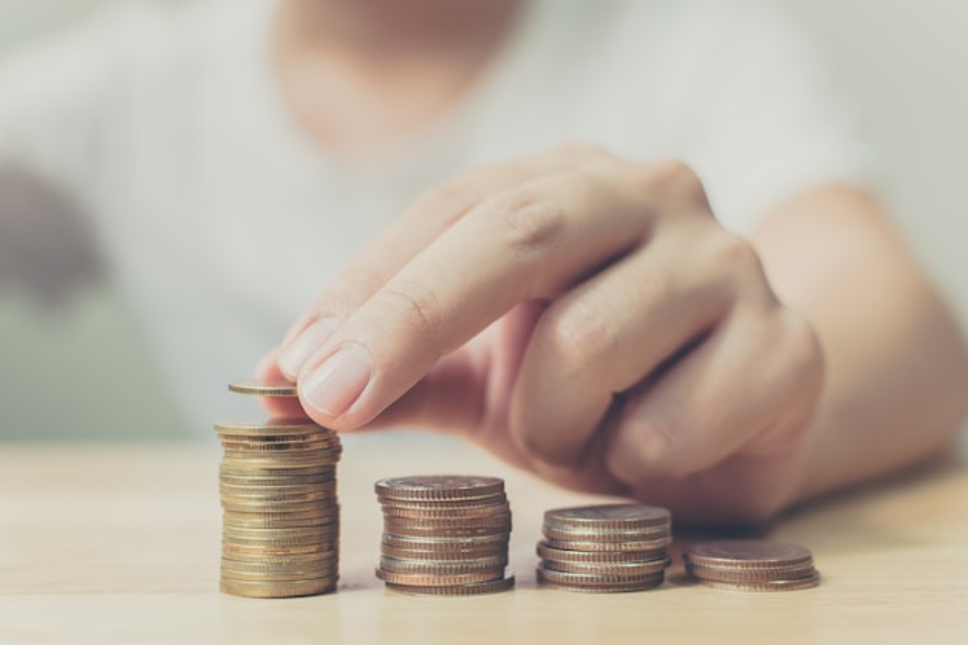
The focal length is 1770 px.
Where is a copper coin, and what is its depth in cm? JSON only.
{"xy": [456, 588], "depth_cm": 33.2}
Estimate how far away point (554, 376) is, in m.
0.360
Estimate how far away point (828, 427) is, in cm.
45.5
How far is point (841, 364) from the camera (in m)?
0.480
